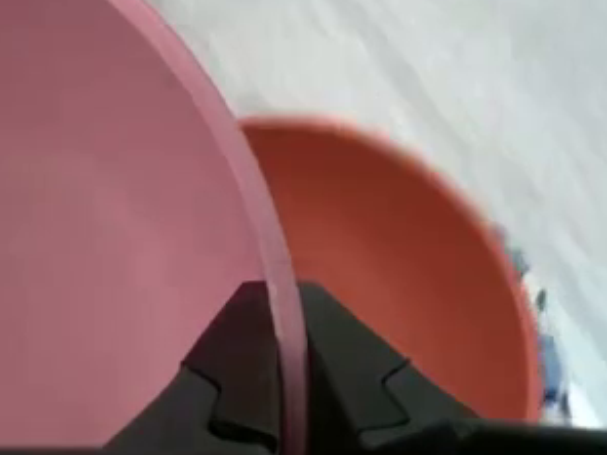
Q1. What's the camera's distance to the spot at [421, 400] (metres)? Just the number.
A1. 0.070

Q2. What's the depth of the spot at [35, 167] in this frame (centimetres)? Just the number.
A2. 13.2

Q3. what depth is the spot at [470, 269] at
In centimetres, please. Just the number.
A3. 19.5

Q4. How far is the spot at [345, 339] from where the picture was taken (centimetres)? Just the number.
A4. 8.4

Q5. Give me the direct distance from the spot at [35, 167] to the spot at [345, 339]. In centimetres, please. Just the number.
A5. 8.2

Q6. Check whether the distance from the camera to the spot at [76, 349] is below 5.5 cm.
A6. no

